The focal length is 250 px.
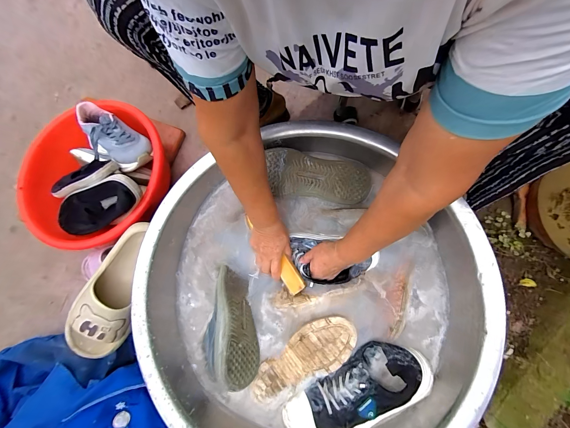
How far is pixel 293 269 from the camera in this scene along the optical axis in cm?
53.5

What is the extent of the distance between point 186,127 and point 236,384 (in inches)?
26.60

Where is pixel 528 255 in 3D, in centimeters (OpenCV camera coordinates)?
(53.4, 9.1, 54.5)

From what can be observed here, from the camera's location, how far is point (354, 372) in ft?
1.498

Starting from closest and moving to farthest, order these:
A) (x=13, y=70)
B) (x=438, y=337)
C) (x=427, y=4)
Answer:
(x=427, y=4) < (x=438, y=337) < (x=13, y=70)

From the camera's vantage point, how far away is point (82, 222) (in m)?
0.600

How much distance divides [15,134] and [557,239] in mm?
1545

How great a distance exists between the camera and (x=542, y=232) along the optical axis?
0.522 m

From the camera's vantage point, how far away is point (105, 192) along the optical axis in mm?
539

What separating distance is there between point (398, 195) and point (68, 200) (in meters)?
0.687

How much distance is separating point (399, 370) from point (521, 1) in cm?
48.6

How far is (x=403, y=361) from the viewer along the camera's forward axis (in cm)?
43.5

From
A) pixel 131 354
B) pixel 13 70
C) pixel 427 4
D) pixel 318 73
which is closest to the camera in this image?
pixel 427 4

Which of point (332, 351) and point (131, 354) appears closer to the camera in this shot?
point (332, 351)

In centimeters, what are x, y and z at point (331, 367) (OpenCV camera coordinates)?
(8.9, 29.3, 47.4)

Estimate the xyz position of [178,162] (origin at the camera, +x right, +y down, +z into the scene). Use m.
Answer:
(-0.311, -0.151, 0.728)

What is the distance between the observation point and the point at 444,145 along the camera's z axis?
23.2cm

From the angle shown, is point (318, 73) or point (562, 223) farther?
point (562, 223)

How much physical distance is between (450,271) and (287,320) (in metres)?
0.333

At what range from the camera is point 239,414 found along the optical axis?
0.484m

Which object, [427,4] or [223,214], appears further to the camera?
[223,214]

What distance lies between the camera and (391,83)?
0.241 meters

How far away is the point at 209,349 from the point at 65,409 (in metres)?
0.363
